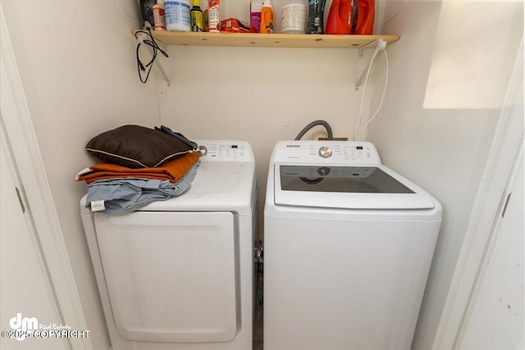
The wooden shelf sits 1.41 meters from the camera.
The dark brown pillow appears at a camera distance of 1.06 meters.
Along the camera's viewing axis, the folded gray cloth is 1.00 meters out.
The folded orange shirt sits 1.04 meters from the camera.
The washer lid located at 348,188 lies at roughly 1.16 meters from the camera.
The washer lid located at 348,188 lies at a distance from the folded gray cloth located at 135,192 of about 0.82 meters.
The camera is separated from the spot at pixel 62,190 by 1.00 meters.
Of the spot at pixel 26,74 and the spot at pixel 131,245, the camera is closer to the spot at pixel 26,74.
